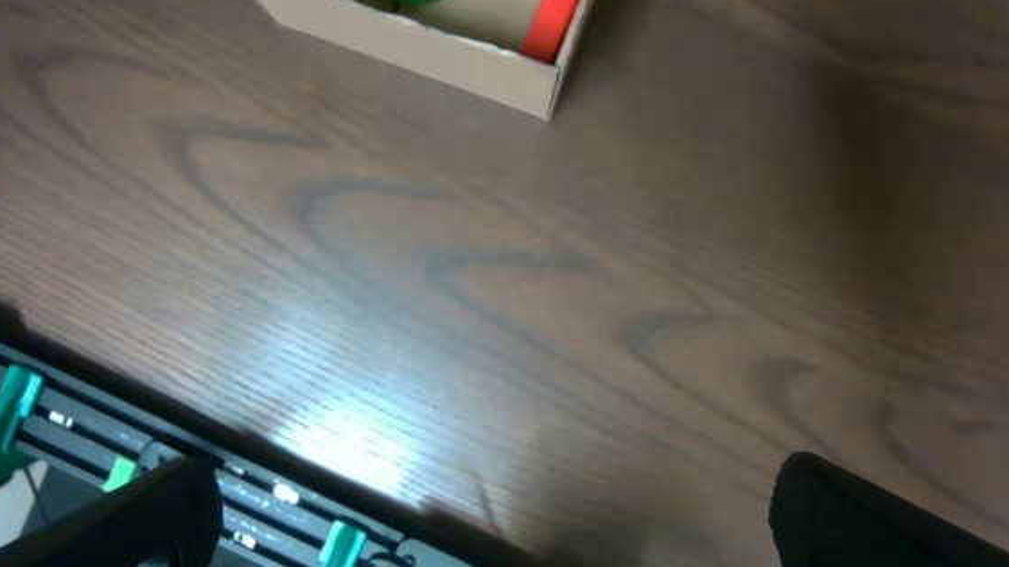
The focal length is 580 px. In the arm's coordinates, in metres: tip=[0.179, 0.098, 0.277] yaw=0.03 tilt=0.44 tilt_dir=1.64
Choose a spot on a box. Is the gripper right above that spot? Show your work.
Box: pixel (483, 67)
Spot straight below the gripper: (502, 343)
Error right in the picture ≈ -0.011 m
Error up in the picture ≈ 0.155 m
Picture right, in the arm's axes = (cos(yaw), sin(yaw)) = (cos(0.03), sin(0.03)) = (1.000, 0.030)
Picture up, in the arm's axes = (-sin(yaw), cos(yaw)) = (-0.030, 1.000)
Move = error right * picture right + error up * picture up = -0.011 * (1.000, 0.030) + 0.155 * (-0.030, 1.000) = (-0.016, 0.155) m
Target = tip + move = (0.179, 0.098) + (-0.016, 0.155) = (0.163, 0.253) m
Length of the move = sqrt((-0.016)^2 + 0.155^2) = 0.156 m
Lined up (within 0.02 m)? 0.156 >= 0.02, so no
